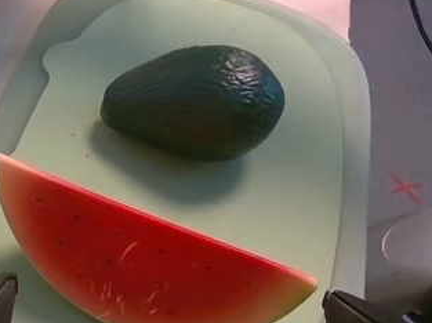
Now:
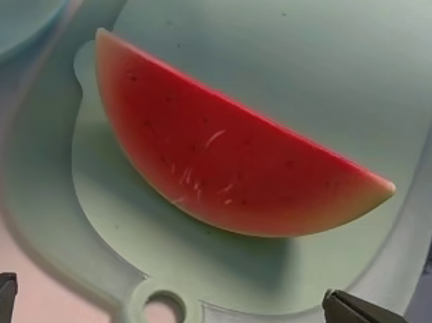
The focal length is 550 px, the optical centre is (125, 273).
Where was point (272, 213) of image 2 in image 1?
[200, 319]
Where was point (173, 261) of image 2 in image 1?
out of view
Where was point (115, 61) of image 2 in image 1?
[18, 185]
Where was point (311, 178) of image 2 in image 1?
[232, 280]
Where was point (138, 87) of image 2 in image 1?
[45, 207]
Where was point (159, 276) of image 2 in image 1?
out of view
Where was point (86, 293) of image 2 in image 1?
out of view
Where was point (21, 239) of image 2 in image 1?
out of view
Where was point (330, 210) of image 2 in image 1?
[257, 309]
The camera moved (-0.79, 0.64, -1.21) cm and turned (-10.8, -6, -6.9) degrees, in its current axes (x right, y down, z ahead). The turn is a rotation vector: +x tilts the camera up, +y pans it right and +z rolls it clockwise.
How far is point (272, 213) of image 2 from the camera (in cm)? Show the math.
In image 1: (200, 319)
Lens distortion: small
Without the rotation = (200, 319) rotated by (10.8, 6, 6.9) degrees = (260, 227)
Parallax in y = 227 - 213 = 14 px
Pixels from centre = 227 - 273 = -46 px
Depth = (focal length × move down - pixels from centre × move ahead) / parallax = (550 × 0.64 - (-46) × (-1.21)) / 14 = (352 - 55.66) / 14 = 296.34 / 14 = 21.2 cm
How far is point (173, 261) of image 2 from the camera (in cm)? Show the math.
In image 1: out of view, so can't triangulate
Depth by eye ≈ 23.1 cm
